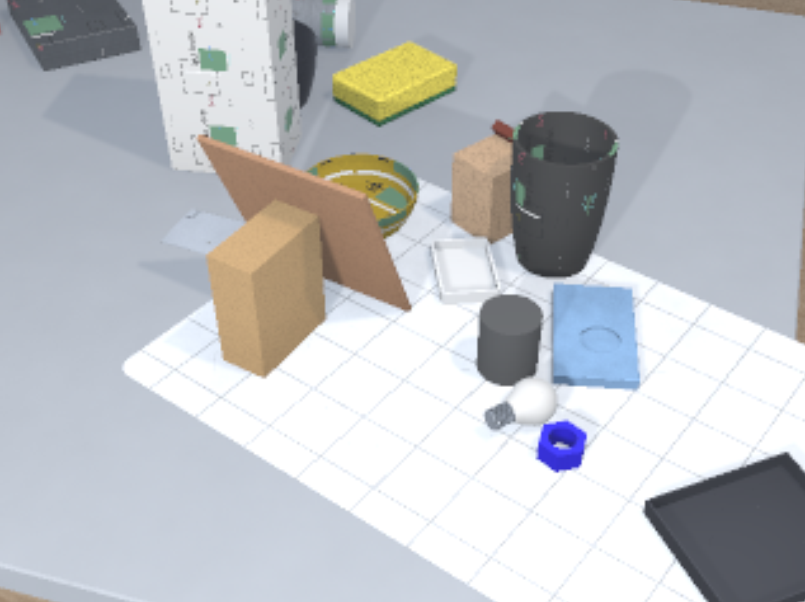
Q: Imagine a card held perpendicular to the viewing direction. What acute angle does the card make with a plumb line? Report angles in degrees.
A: 40 deg.
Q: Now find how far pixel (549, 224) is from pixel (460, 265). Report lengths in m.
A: 0.09 metres.
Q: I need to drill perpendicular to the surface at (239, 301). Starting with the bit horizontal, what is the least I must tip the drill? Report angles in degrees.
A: 0 deg.
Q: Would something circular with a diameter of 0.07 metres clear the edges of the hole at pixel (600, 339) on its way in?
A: No.
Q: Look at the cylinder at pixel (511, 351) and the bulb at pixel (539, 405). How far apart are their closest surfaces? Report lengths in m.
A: 0.02 metres.
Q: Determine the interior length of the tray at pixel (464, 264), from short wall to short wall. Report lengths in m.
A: 0.07 metres.
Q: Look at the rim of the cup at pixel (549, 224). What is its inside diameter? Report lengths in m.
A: 0.08 metres.
